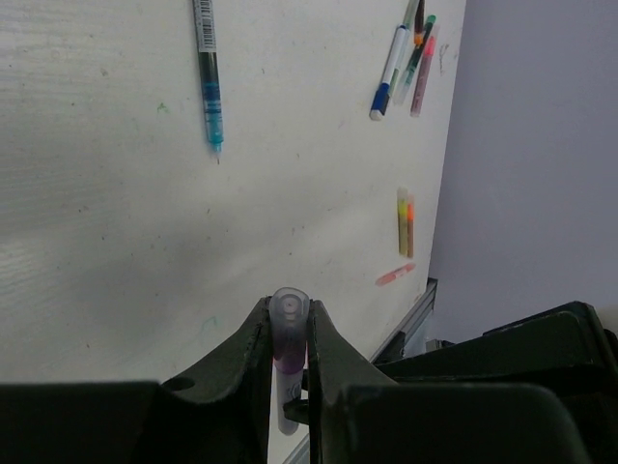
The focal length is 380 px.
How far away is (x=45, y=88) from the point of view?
6.12 inches

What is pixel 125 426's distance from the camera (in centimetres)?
3.2

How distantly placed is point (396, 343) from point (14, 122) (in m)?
0.605

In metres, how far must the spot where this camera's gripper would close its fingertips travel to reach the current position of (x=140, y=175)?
0.114

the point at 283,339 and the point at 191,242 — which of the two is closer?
the point at 283,339

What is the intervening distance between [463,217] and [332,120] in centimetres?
49.0

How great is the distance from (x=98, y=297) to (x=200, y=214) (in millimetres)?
76

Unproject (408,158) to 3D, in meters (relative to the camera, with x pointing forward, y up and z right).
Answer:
(0.531, 0.109, 0.132)

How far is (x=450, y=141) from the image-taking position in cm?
71.1

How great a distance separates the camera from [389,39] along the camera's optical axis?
40.3cm

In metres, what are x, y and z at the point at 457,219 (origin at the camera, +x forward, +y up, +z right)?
(0.751, 0.031, 0.284)

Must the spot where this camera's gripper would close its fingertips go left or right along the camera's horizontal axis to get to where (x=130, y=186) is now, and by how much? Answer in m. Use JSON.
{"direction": "left", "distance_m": 0.088}

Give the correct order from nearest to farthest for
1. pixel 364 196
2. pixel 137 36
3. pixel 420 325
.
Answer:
pixel 137 36
pixel 364 196
pixel 420 325

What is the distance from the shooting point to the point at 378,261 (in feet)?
1.708

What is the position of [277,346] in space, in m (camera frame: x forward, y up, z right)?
(0.133, -0.039, -0.013)

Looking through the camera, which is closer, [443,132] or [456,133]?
[443,132]

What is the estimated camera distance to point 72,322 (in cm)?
18.6

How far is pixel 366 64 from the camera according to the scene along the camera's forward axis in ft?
1.230

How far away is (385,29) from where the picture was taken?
39.2 cm

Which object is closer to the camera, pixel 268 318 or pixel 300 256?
pixel 268 318

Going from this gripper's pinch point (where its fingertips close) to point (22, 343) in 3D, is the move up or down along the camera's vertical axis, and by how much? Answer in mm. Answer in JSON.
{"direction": "down", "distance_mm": 25}

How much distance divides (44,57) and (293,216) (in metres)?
0.204

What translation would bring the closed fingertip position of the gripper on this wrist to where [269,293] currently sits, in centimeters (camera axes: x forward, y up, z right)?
(17.4, -2.5, -3.1)

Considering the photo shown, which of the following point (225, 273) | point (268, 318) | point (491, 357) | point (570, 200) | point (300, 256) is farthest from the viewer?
point (570, 200)

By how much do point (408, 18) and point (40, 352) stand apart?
0.457 m

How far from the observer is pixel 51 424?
30mm

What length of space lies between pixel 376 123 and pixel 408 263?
0.968 ft
